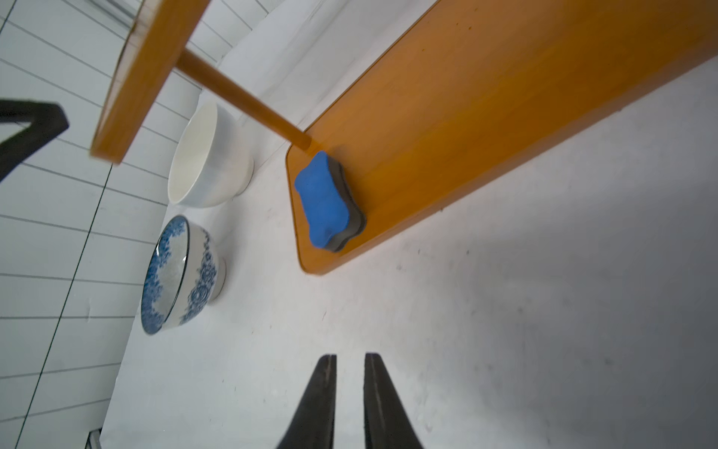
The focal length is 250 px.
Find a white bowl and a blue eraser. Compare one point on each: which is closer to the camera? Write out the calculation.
White bowl: at (213, 164), depth ≈ 26.0 cm
Blue eraser: at (335, 217), depth ≈ 17.1 cm
Compare the depths: 17.1 < 26.0
Closer: blue eraser
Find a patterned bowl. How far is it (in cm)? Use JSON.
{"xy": [188, 270], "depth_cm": 24.2}
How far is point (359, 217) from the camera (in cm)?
17.4
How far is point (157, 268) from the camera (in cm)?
31.4
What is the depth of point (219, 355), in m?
0.27
